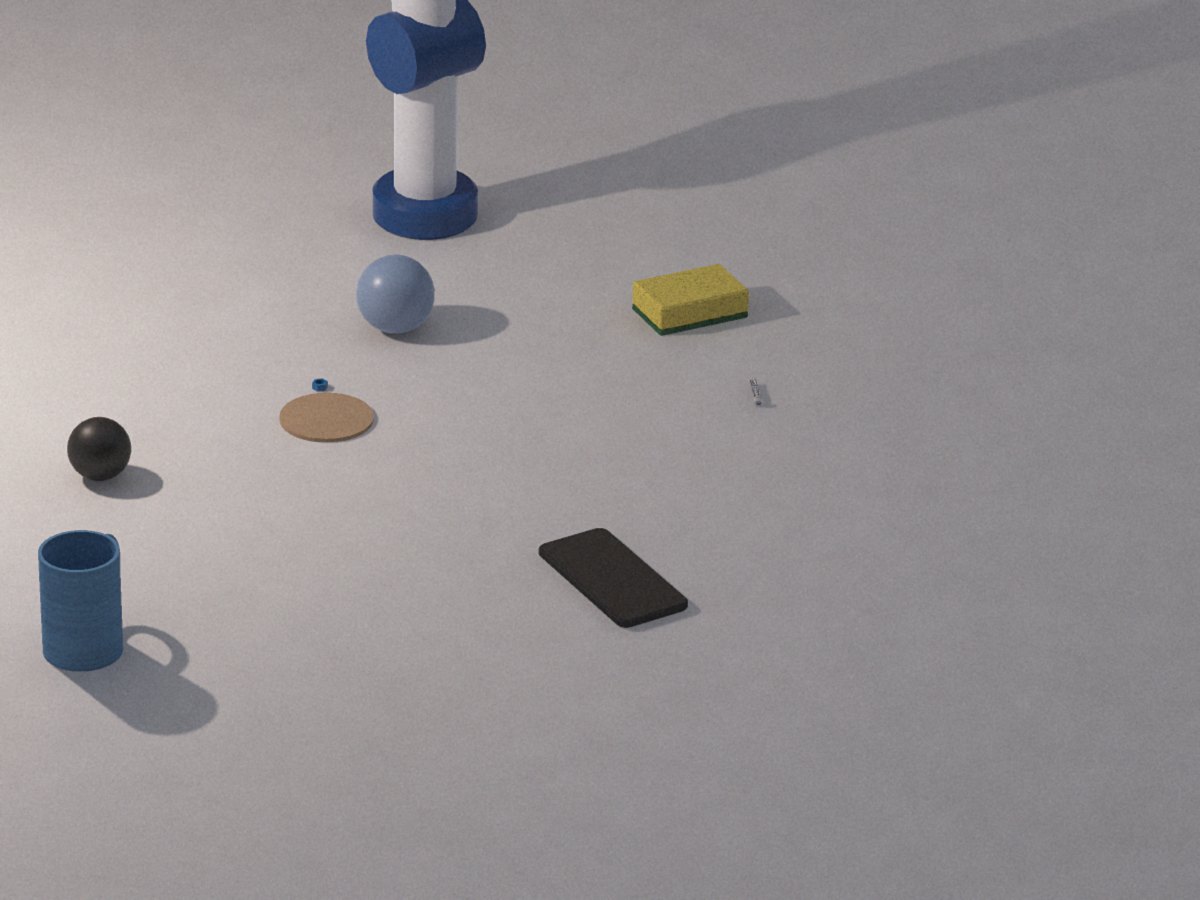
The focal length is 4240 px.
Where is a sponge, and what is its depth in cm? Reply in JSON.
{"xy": [690, 299], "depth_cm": 400.8}
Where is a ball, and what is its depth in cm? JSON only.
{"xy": [395, 294], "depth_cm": 395.1}
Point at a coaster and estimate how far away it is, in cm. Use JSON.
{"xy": [326, 417], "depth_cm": 384.8}
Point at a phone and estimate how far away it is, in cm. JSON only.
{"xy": [613, 577], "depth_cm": 361.1}
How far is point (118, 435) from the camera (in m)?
3.722
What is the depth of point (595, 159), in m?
4.335
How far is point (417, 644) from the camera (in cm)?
352.7
